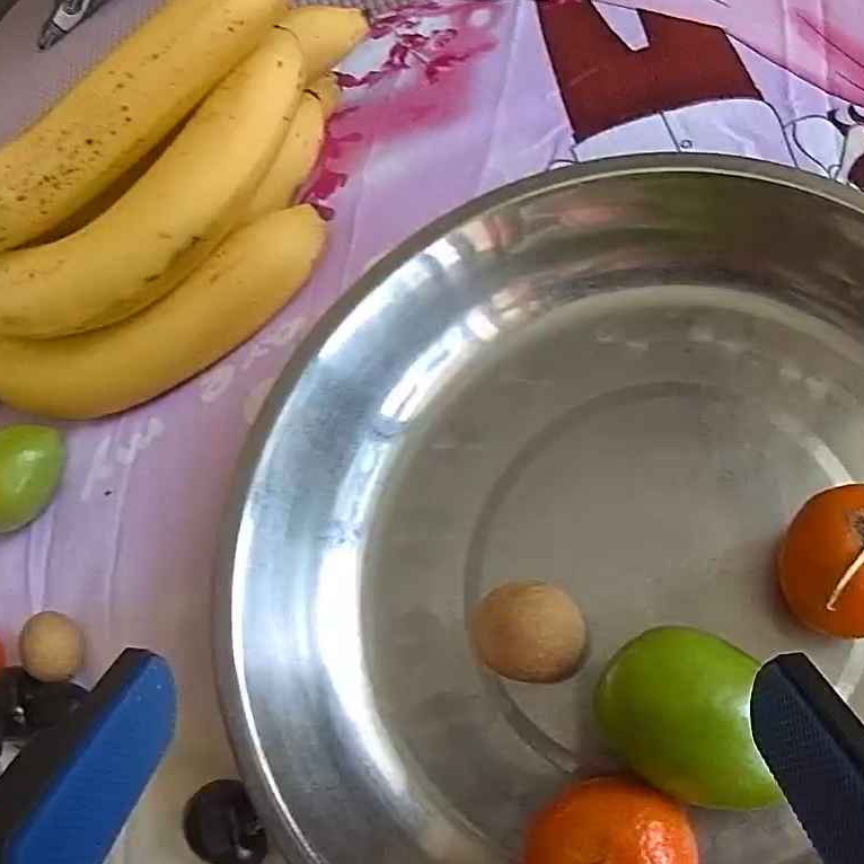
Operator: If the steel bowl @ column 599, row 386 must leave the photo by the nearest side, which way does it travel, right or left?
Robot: right
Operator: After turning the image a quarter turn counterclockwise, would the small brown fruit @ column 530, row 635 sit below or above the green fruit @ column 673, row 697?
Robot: below
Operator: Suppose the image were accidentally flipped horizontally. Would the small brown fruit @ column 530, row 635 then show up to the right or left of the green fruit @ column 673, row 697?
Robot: right
